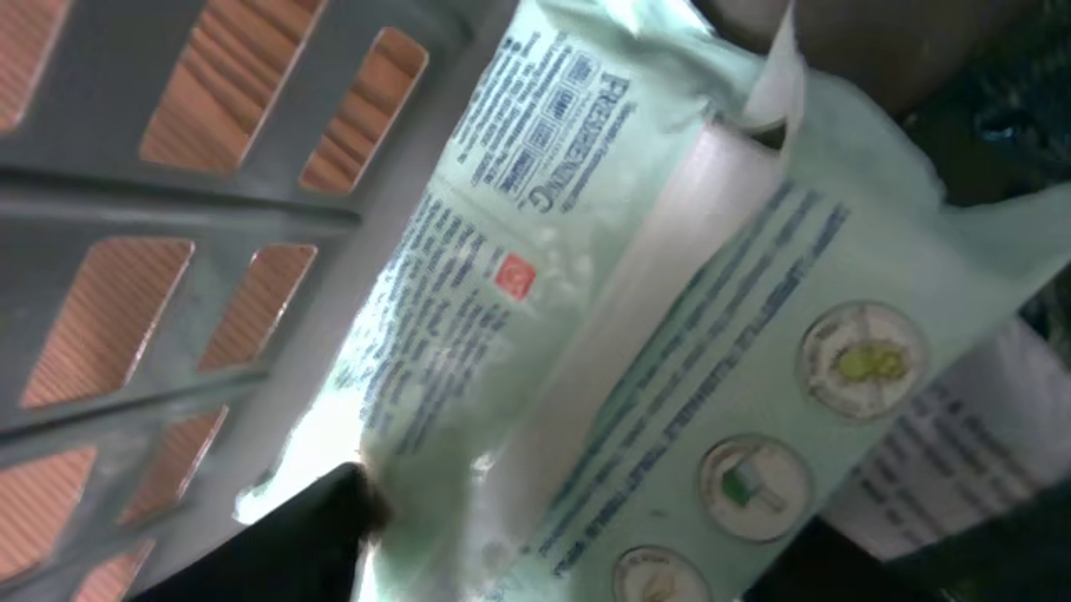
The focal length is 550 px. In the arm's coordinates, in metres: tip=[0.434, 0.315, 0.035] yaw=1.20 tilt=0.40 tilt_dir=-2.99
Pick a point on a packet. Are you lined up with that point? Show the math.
Packet: pixel (581, 490)
Spot straight below the gripper: (534, 494)
Offset right in the image ≈ 0.011 m
Offset up in the image ≈ 0.011 m
Image right, in the arm's axes = (cos(yaw), sin(yaw)) = (cos(1.20), sin(1.20)) = (0.362, 0.932)
Image up, in the arm's axes = (-sin(yaw), cos(yaw)) = (-0.932, 0.362)
Move = offset right × image right + offset up × image up = 0.011 × (0.362, 0.932) + 0.011 × (-0.932, 0.362) = (-0.006, 0.014) m
Goal = tip + move = (0.434, 0.315) + (-0.006, 0.014) = (0.428, 0.329) m
Length of the move = √((-0.006)² + 0.014²) = 0.015 m
Lined up (within 0.02 m)? 0.015 < 0.02, so yes
